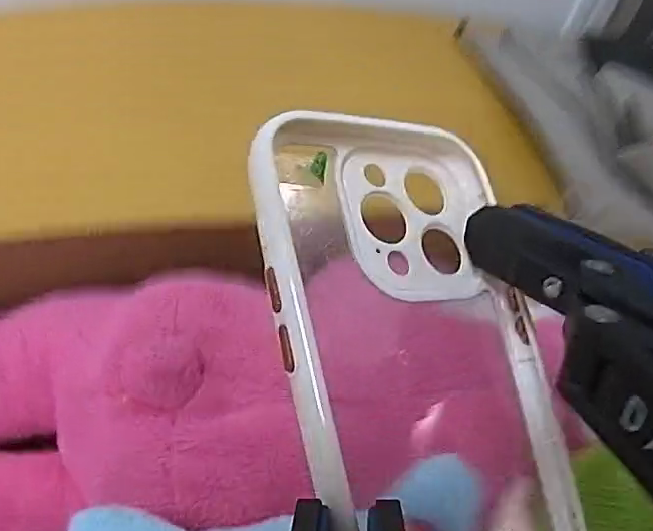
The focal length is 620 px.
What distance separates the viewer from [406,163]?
17.5 centimetres

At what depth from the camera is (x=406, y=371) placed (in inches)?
5.93

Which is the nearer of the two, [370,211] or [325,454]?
[325,454]

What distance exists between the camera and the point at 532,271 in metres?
0.141

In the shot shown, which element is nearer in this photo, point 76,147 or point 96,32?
point 76,147

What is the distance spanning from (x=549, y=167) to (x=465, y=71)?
0.155 meters

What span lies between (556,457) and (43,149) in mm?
393

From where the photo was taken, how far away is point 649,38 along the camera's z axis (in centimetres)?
68.7

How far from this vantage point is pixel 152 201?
0.394m

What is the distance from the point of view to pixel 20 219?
360 mm

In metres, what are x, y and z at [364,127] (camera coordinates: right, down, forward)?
(0.010, -0.039, 0.170)

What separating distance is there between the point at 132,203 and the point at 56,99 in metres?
0.141

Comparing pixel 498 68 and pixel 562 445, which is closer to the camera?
pixel 562 445

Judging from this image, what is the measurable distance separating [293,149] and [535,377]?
0.089m

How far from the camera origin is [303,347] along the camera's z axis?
0.132 metres

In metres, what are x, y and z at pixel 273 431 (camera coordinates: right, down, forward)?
(-0.018, 0.054, 0.198)

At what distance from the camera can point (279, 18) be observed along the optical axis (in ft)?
1.997
